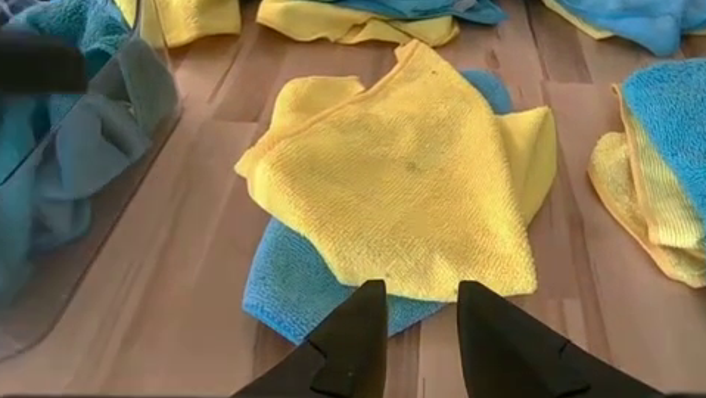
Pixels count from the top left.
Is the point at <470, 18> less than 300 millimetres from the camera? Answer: nope
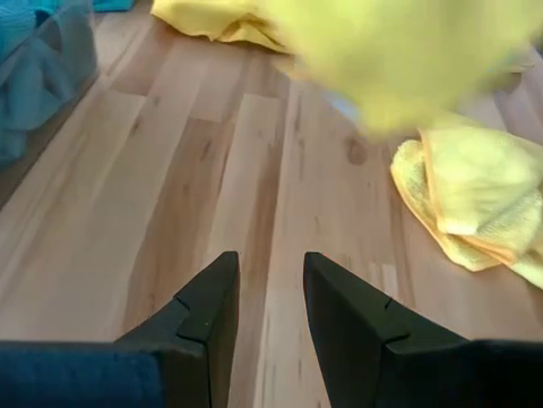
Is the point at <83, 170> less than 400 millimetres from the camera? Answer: yep
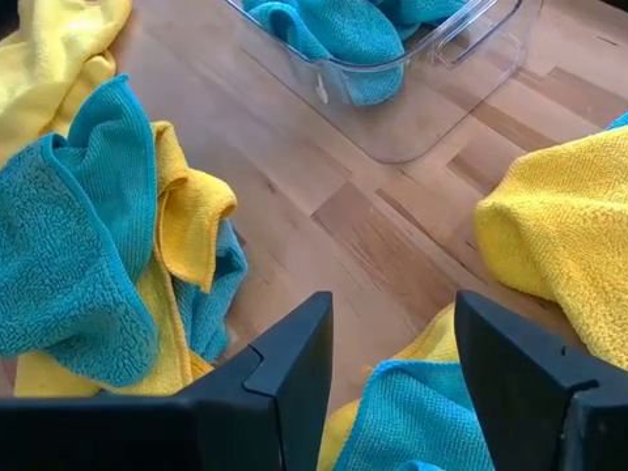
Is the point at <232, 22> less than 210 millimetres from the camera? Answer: nope
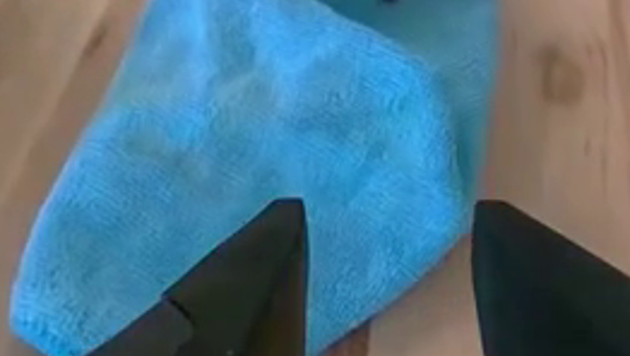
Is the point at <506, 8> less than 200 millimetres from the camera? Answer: nope
